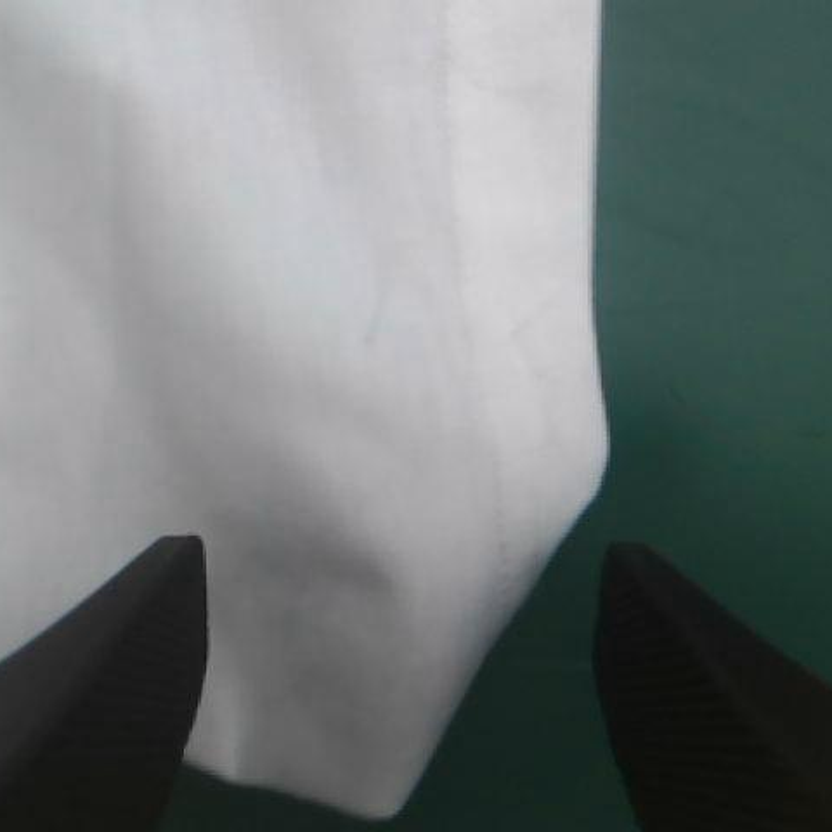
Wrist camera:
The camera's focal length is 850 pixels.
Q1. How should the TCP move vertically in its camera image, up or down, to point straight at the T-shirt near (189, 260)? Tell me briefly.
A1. Go up.

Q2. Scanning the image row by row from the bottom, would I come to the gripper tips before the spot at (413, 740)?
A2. No.

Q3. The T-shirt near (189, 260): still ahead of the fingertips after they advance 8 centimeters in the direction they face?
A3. No

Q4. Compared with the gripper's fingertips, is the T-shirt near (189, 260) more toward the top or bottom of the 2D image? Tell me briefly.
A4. The T-shirt near (189, 260) is nearer the top of the 2D image than the gripper's fingertips.

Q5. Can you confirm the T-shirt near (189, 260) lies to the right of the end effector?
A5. No

